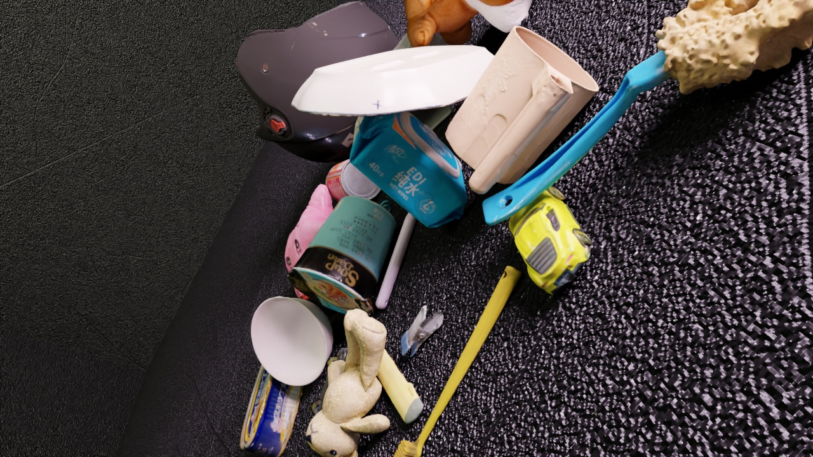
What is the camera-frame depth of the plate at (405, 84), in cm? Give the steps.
Edge pixels: (295, 95), (486, 69)
True span across the view ≈ 19.0 cm
Span in pixels = sqrt((486 - 295)^2 + (95 - 69)^2) = 193 px
Focal length ≈ 580 px
Depth = focal length * true span / span in pixels = 580 * 19.0 / 193 = 57.1 cm
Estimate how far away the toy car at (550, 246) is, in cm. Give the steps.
Edge pixels: (527, 205), (572, 278)
True span across the view ≈ 6.4 cm
Span in pixels = sqrt((572 - 527)^2 + (278 - 205)^2) = 86 px
Depth = focal length * true span / span in pixels = 580 * 6.4 / 86 = 43.2 cm
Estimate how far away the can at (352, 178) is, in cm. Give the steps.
Edge pixels: (333, 165), (370, 199)
True span across the view ≈ 7.6 cm
Span in pixels = sqrt((370 - 333)^2 + (199 - 165)^2) = 50 px
Depth = focal length * true span / span in pixels = 580 * 7.6 / 50 = 88.2 cm
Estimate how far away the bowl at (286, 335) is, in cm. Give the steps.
Edge pixels: (289, 297), (289, 385)
True span across the view ≈ 11.6 cm
Span in pixels = 385 - 297 = 88 px
Depth = focal length * true span / span in pixels = 580 * 11.6 / 88 = 76.5 cm
